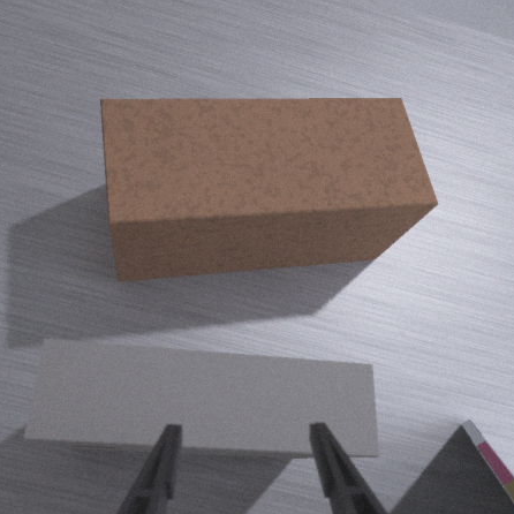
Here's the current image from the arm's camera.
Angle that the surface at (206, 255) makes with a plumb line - 0°
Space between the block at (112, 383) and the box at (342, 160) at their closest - 5.9 cm
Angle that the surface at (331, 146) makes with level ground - 0°
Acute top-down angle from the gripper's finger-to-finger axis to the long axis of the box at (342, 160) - 8°
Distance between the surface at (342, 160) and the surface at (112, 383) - 16.0 cm
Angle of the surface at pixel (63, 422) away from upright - 90°
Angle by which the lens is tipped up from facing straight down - 27°
